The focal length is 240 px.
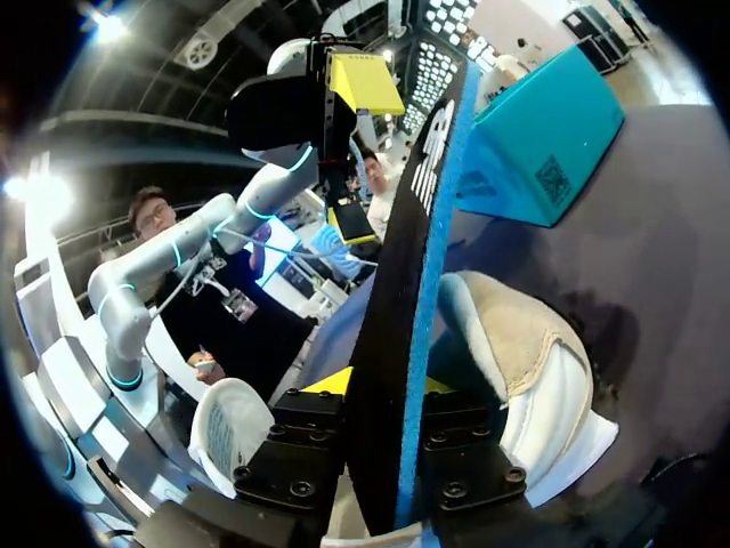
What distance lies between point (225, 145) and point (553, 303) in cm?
662.7

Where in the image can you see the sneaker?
[512,354]

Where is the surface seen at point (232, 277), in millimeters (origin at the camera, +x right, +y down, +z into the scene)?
(-586, -11, 816)

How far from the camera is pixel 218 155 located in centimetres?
434.5

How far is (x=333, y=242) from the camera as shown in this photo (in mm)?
3180

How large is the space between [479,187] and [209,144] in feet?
20.535

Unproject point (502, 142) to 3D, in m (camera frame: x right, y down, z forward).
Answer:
(0.121, -0.139, 0.189)

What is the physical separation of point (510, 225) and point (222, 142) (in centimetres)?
646.8

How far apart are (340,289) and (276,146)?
4690mm

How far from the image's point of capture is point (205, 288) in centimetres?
72.8

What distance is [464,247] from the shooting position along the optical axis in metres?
0.389

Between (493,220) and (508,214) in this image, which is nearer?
(508,214)

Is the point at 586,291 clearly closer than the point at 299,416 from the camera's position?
No

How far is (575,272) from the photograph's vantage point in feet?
0.518

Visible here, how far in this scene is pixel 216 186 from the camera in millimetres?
4992

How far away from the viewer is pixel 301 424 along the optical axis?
0.222 feet

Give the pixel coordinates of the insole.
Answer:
[416, 262]

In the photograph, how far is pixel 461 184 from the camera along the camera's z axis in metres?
0.375

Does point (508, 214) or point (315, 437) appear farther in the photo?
point (508, 214)
